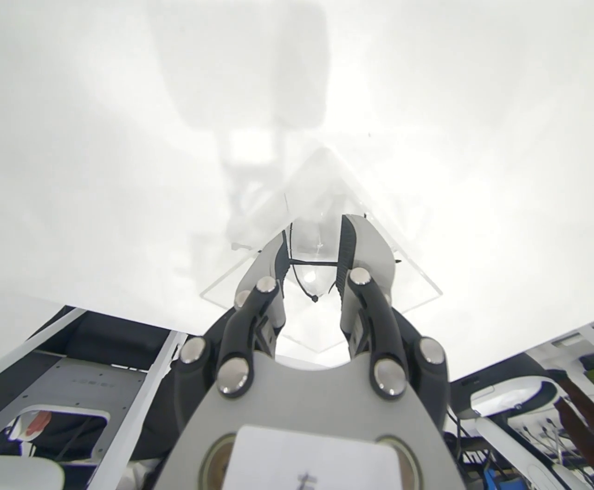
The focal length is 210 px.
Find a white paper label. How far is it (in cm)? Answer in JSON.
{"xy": [267, 458], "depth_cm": 4.2}
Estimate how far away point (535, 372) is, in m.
1.406
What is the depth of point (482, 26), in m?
0.083
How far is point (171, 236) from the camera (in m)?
0.139
